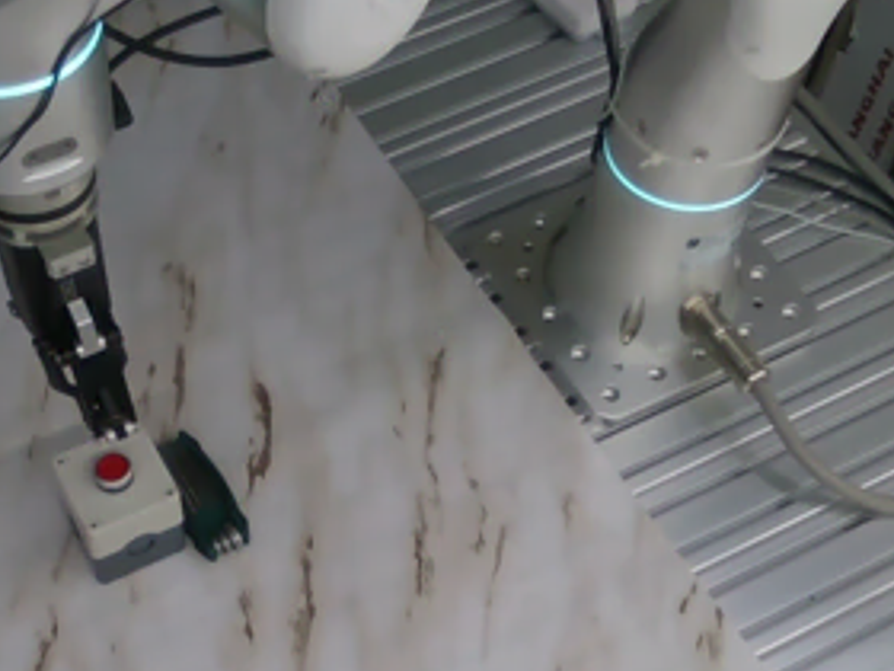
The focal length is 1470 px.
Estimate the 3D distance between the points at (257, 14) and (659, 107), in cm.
47.1
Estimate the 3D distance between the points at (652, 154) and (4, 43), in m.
0.553
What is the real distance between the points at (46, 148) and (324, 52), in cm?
16.2
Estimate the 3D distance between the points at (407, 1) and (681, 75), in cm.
40.2
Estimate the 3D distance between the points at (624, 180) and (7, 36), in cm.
57.4
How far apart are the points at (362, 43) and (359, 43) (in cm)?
0.2
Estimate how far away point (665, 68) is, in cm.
100.4
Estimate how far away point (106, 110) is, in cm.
76.3
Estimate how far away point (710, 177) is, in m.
1.062
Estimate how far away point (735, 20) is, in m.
0.931
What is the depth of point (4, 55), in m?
0.674
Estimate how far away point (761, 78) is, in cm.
98.1
